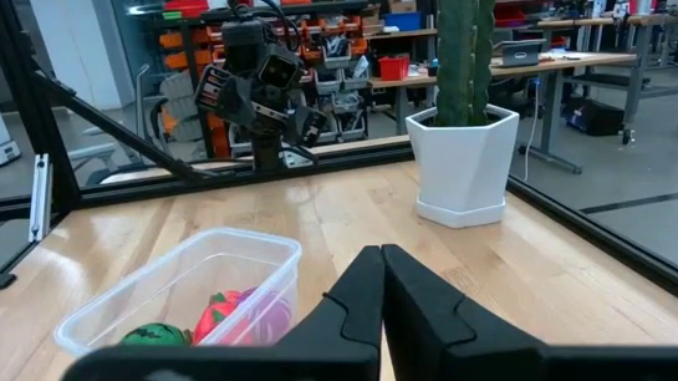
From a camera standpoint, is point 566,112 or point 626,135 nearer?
point 626,135

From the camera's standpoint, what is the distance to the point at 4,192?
3377mm

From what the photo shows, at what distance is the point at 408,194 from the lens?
2.085ft

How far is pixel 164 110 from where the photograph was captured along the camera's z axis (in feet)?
9.326

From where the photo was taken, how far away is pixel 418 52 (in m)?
4.956

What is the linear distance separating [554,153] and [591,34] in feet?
3.786

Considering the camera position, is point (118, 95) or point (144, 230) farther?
point (118, 95)

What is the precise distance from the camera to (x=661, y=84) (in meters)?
3.903

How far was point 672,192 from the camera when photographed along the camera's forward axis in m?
2.400

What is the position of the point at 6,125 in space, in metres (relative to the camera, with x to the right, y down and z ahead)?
(-3.910, -0.768, 4.672)

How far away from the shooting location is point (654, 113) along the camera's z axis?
3952 mm

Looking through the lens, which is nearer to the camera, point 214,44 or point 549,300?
point 549,300

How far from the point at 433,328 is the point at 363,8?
2544 millimetres

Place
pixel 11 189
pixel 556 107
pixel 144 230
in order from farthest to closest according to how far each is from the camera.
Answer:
pixel 11 189 > pixel 556 107 > pixel 144 230

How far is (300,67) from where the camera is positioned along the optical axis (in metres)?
0.568

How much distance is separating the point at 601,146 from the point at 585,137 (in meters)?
0.273

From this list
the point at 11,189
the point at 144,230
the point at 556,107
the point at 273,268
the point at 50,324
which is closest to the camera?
the point at 273,268

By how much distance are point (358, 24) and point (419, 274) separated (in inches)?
96.44

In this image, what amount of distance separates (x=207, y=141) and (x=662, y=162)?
3218 millimetres

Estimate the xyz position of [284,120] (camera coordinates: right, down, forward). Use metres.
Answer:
(-0.077, -0.099, 0.566)

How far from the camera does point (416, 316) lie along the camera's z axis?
0.227ft

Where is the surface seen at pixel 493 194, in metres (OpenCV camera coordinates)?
(0.199, 0.006, 0.514)

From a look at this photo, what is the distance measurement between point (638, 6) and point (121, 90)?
18.065ft
